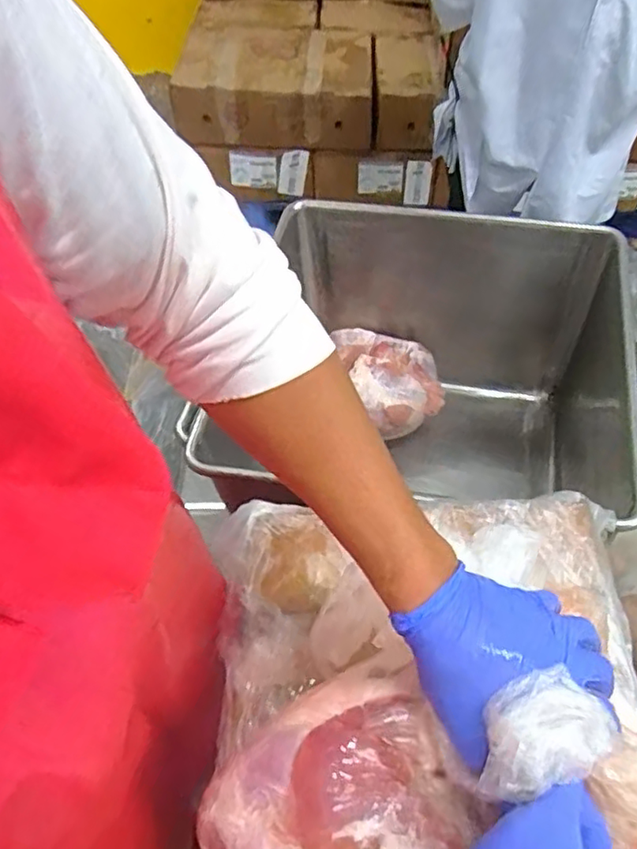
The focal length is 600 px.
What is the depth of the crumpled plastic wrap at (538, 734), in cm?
35.9
